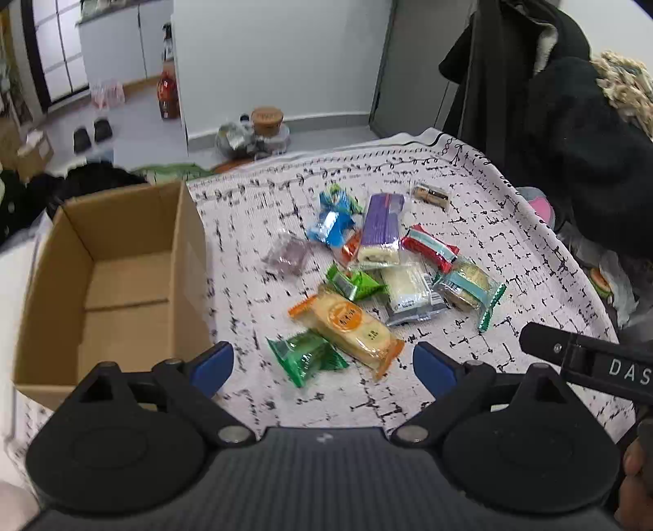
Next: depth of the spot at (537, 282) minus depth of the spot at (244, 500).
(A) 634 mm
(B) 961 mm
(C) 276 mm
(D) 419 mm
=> C
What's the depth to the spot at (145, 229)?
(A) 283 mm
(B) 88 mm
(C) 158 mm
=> A
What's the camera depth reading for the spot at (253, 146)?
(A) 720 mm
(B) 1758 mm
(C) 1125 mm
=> C
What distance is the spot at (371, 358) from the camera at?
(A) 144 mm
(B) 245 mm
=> B
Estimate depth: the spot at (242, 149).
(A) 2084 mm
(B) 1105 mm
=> B
